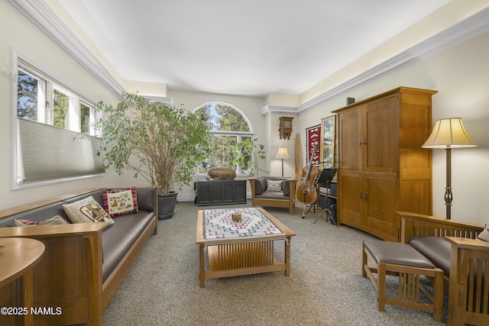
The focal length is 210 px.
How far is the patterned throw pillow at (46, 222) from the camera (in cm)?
142.7
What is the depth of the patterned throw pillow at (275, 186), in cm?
476.2
